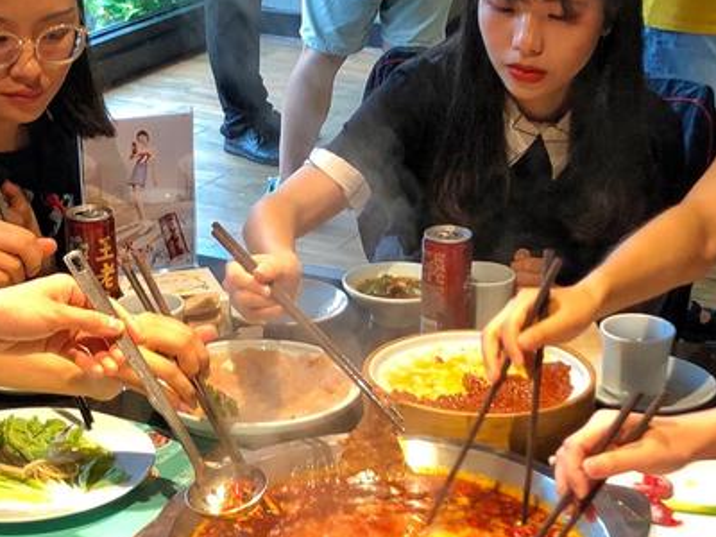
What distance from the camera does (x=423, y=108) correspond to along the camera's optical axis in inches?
108

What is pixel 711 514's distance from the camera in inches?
65.4

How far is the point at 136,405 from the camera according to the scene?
1983mm

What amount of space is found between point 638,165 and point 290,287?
2.73 feet

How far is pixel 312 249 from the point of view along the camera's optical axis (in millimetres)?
4878

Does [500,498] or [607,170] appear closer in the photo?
[500,498]

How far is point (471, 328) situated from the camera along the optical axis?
218 cm

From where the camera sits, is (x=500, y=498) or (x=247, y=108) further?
(x=247, y=108)

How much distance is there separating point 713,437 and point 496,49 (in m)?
1.11

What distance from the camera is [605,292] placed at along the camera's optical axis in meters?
2.18

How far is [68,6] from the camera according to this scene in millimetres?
2227

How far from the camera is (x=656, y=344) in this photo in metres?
1.96

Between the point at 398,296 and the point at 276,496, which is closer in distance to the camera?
the point at 276,496

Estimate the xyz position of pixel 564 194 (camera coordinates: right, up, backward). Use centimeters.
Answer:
(42, 15, -264)

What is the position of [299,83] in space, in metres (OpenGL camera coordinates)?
(-0.23, 0.72, -4.95)

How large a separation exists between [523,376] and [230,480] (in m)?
0.51

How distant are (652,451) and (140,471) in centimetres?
69

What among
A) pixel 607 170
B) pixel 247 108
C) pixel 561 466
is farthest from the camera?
pixel 247 108

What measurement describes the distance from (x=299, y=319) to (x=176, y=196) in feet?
1.99

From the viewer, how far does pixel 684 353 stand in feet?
7.16

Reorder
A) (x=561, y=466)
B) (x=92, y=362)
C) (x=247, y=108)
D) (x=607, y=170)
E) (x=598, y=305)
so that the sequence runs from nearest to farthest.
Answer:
1. (x=561, y=466)
2. (x=92, y=362)
3. (x=598, y=305)
4. (x=607, y=170)
5. (x=247, y=108)

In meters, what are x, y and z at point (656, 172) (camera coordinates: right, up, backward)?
(0.62, 0.20, -2.69)

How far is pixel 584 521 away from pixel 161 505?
56cm
